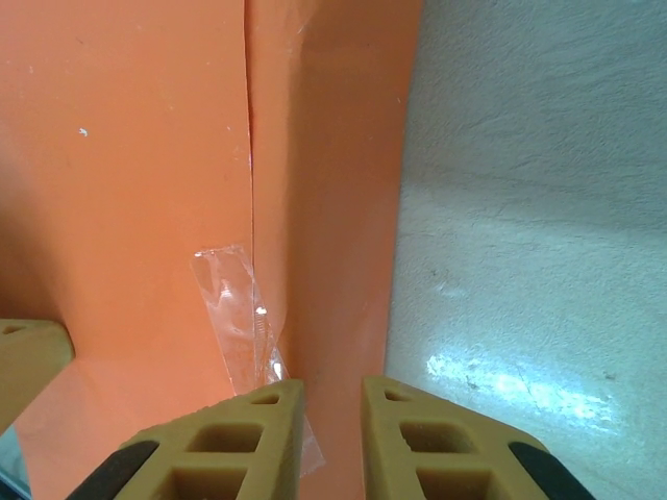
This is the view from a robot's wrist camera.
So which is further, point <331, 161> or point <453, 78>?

Point <453, 78>.

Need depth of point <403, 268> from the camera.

148 mm.

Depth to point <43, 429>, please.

173 mm.

